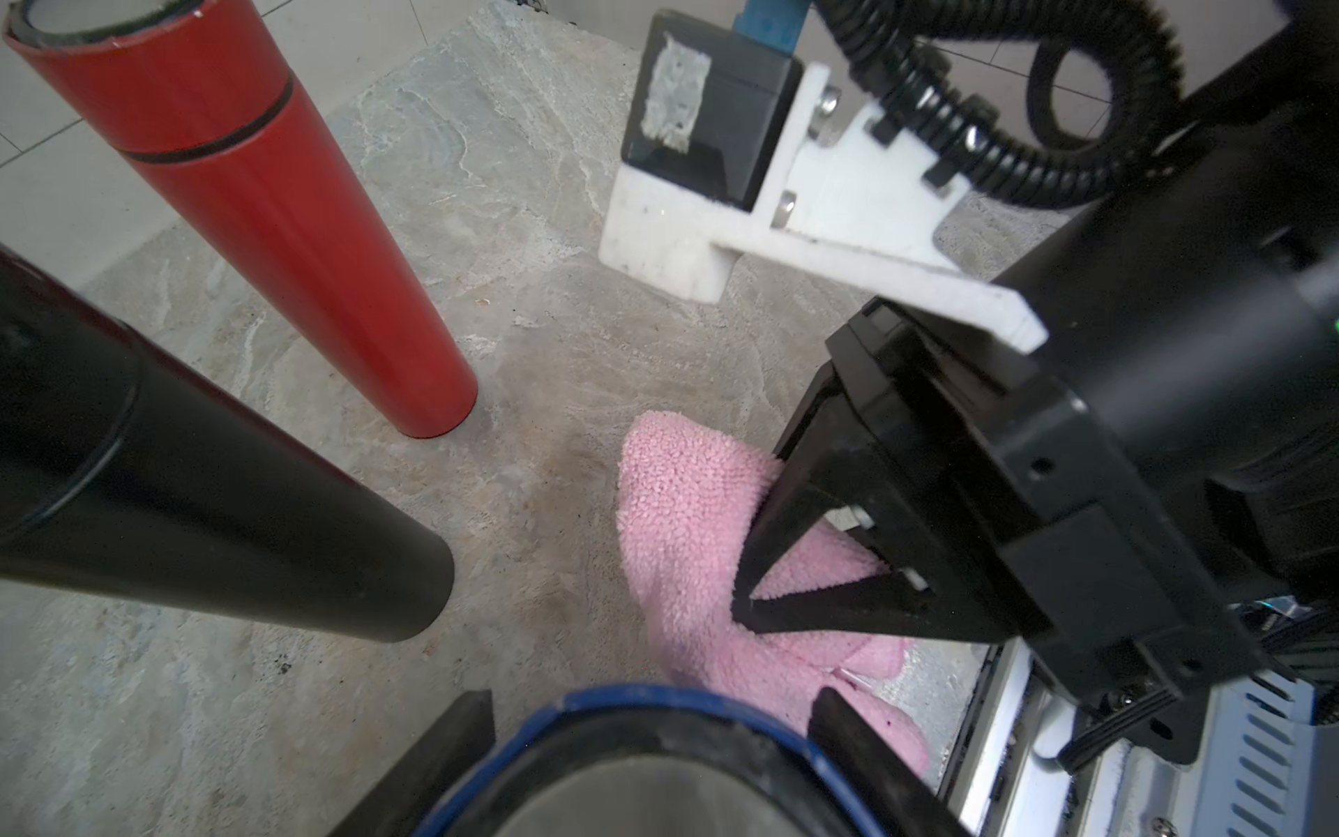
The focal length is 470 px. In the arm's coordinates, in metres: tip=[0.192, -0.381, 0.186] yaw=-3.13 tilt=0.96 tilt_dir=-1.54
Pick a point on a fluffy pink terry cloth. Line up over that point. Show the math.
Fluffy pink terry cloth: at (694, 480)
Where the gripper would land: (650, 703)
Gap right in the picture ≈ 0.013 m
Gap up in the picture ≈ 0.057 m
Picture right, in the arm's axes = (cos(yaw), sin(yaw)) = (cos(-3.13), sin(-3.13)) = (-1.000, -0.012)
Picture up, in the arm's axes = (-sin(yaw), cos(yaw)) = (0.012, -1.000)
Move = gap right × picture right + gap up × picture up = 0.013 × (-1.000, -0.012) + 0.057 × (0.012, -1.000) = (-0.012, -0.057) m
Goal = tip + move = (0.192, -0.381) + (-0.012, -0.057) = (0.180, -0.438) m
Distance to move = √((-0.012)² + (-0.057)²) = 0.058 m
Lined up before the move (within 0.02 m)? 0.058 ≥ 0.02, so no
